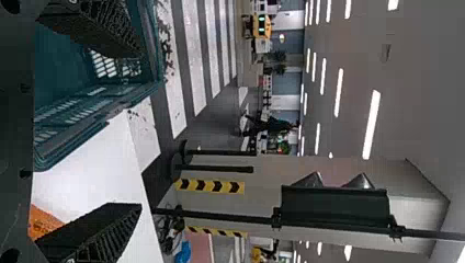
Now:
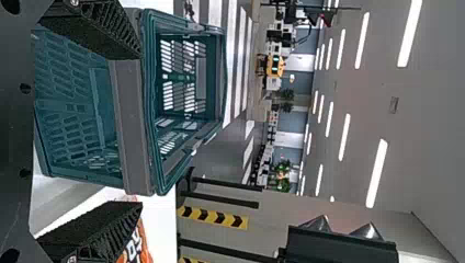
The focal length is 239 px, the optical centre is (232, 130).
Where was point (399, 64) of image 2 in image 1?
[390, 7]
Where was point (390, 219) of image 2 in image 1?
[385, 168]
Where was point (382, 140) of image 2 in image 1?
[375, 92]
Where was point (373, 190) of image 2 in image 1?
[368, 142]
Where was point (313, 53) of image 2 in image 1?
[301, 8]
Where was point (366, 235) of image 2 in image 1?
[359, 185]
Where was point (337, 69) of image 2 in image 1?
[327, 22]
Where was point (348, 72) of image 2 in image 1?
[338, 24]
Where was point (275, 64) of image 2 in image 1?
[262, 24]
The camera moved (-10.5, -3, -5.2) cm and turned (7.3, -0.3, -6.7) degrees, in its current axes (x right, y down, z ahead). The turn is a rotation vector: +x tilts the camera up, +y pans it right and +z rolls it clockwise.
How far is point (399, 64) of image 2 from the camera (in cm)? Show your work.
Match in image 1: (390, 7)
Lens distortion: small
Corrected for the turn = (390, 7) rotated by (-7.3, 0.3, 6.7) degrees = (395, 61)
Shift in x = 395 - 399 = -4 px, too small to triangulate
Depth by eye ≈ 356.2 cm
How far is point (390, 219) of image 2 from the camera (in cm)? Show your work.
Match in image 1: (385, 168)
Lens distortion: small
Corrected for the turn = (385, 168) rotated by (-7.3, 0.3, 6.7) degrees = (385, 219)
Shift in x = 385 - 390 = -5 px, too small to triangulate
Depth by eye ≈ 267.8 cm
